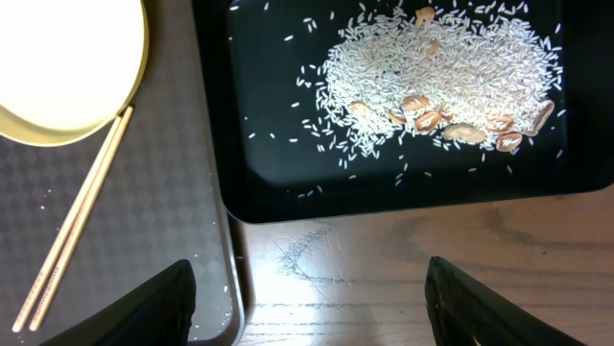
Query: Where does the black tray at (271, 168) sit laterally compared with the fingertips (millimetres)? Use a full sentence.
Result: Lining my fingers up with the black tray at (271, 168) takes a sideways move of 28 millimetres to the left.
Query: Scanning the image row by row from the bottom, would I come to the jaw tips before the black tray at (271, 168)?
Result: Yes.
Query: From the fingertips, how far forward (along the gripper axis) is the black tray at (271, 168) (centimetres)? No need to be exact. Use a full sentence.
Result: The black tray at (271, 168) lies ahead of the gripper tips, along the gripper axis, by 17 centimetres.
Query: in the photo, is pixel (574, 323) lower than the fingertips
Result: Yes.
